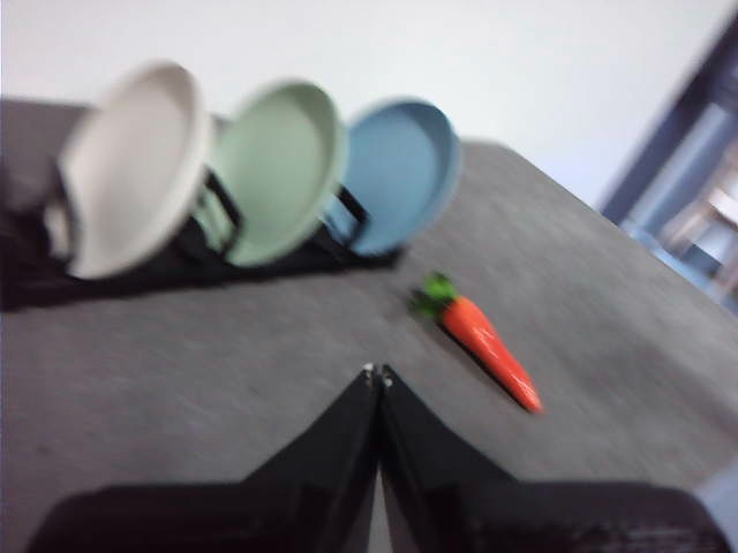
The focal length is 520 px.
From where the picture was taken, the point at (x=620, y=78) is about 129.3cm away.
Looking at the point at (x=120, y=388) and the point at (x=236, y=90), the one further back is the point at (x=236, y=90).
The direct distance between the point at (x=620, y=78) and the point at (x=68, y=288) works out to 130.8cm.
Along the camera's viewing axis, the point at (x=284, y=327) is 50.0cm out.
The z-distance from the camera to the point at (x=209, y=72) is 78.2cm.
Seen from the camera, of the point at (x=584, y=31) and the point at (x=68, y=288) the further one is the point at (x=584, y=31).
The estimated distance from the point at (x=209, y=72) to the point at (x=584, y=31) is 78.8cm.
